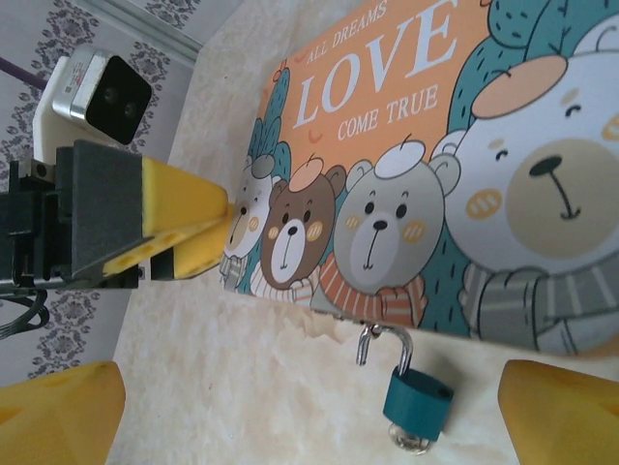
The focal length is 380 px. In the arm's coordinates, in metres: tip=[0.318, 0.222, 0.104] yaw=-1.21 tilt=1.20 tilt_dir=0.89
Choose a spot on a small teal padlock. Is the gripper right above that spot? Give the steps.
Small teal padlock: pixel (418, 404)
Going straight down, the gripper lands at: (370, 386)
Gap right in the image ≈ -0.024 m, ignoring height (the point only appears right of the landing spot because of the viewpoint)
Gap up in the image ≈ -0.002 m
Image right, in the arm's axes = (cos(yaw), sin(yaw)) = (cos(-1.21), sin(-1.21)) = (0.353, -0.936)
Image up, in the arm's axes = (-sin(yaw), cos(yaw)) = (0.936, 0.353)
Move = gap right * image right + gap up * image up = -0.024 * (0.353, -0.936) + (-0.002) * (0.936, 0.353) = (-0.010, 0.022) m
New position = tip + move = (0.318, 0.222) + (-0.010, 0.022) = (0.308, 0.244) m
Distance to move = sqrt((-0.010)^2 + 0.022^2) = 0.024 m
Lined up (within 0.02 m)? 0.024 >= 0.02, so no
